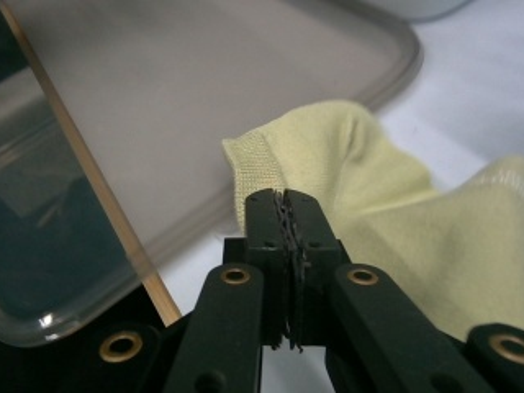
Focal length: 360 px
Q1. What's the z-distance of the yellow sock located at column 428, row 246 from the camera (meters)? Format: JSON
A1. {"answer_m": 0.092}

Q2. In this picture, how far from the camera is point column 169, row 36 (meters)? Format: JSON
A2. {"answer_m": 0.226}

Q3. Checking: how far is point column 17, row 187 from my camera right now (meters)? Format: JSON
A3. {"answer_m": 0.177}

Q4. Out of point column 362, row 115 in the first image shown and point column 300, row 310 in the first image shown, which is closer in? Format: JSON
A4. {"answer": "point column 300, row 310 in the first image shown"}

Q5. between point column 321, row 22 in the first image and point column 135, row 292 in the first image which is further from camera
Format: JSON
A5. {"answer": "point column 321, row 22 in the first image"}

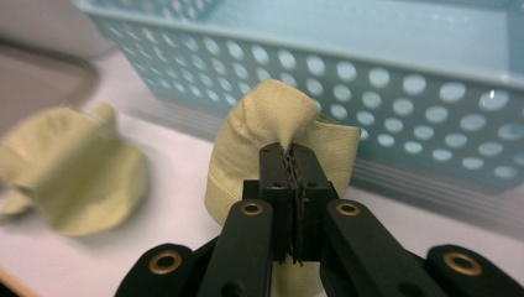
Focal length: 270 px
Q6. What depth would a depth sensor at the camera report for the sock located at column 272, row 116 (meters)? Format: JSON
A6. {"answer_m": 0.116}

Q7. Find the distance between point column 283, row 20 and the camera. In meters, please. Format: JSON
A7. {"answer_m": 0.269}

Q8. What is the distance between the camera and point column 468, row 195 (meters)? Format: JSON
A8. {"answer_m": 0.157}

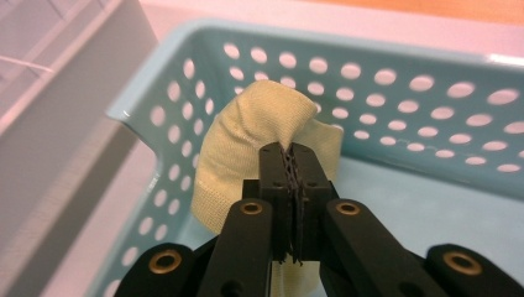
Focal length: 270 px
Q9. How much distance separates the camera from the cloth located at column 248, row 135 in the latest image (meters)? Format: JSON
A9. {"answer_m": 0.122}

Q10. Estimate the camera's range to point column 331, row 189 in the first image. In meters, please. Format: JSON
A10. {"answer_m": 0.116}

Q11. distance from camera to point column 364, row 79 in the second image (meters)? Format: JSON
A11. {"answer_m": 0.126}

